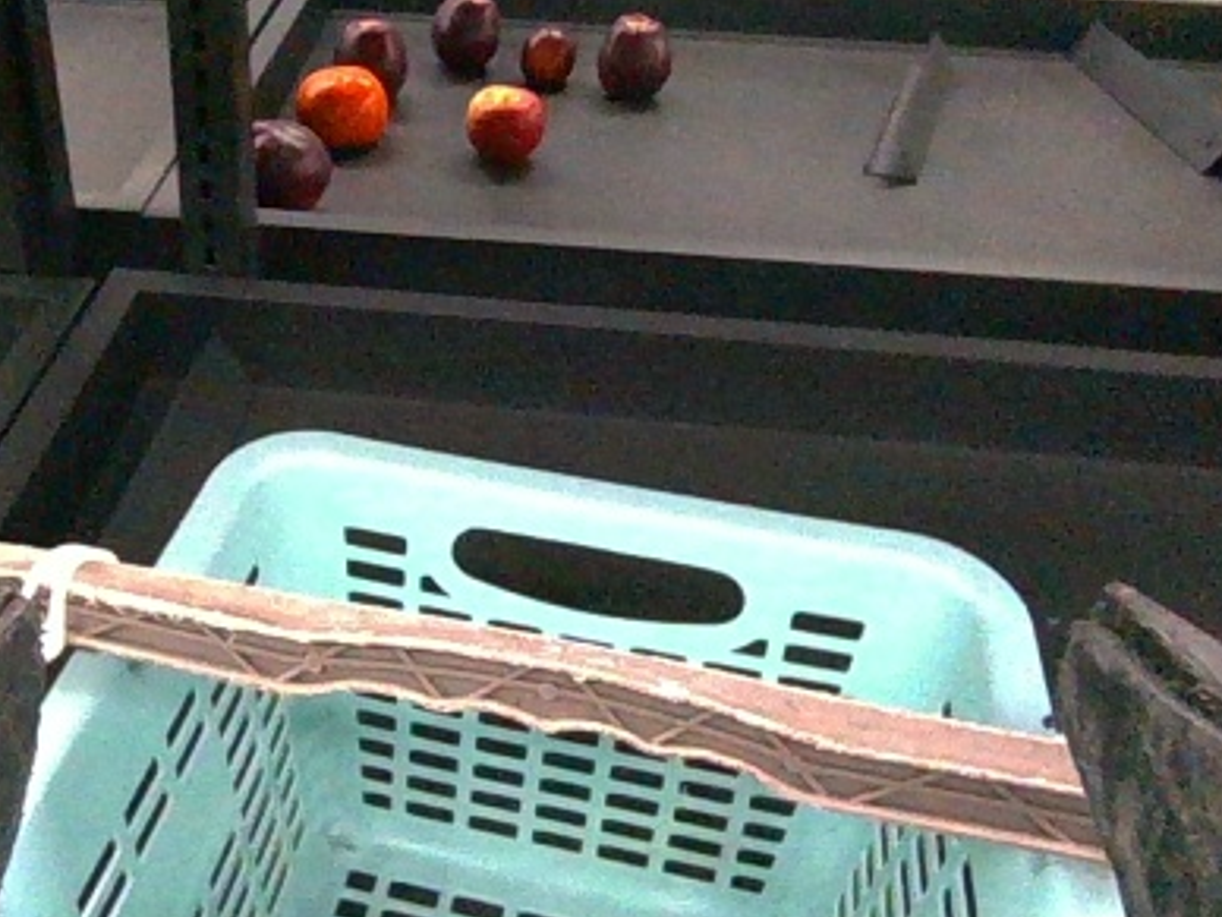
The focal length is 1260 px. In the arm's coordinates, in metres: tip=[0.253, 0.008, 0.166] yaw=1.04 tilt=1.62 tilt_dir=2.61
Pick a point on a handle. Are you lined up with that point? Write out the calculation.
Handle: pixel (751, 729)
Where the gripper would land if lowered straight down: below the image
Gap right in the image ~ 0.062 m
Gap up in the image ~ 0.119 m
Image right, in the arm's axes = (cos(yaw), sin(yaw)) = (cos(1.04), sin(1.04)) = (0.506, 0.862)
Image up, in the arm's axes = (-sin(yaw), cos(yaw)) = (-0.862, 0.506)
Move = gap right * image right + gap up * image up = 0.062 * (0.506, 0.862) + 0.119 * (-0.862, 0.506) = (-0.071, 0.114) m
Goal = tip + move = (0.253, 0.008) + (-0.071, 0.114) = (0.182, 0.122) m
Distance to move = sqrt((-0.071)**2 + 0.114**2) = 0.134 m
Lined up (within 0.02 m)? 0.134 >= 0.02, so no
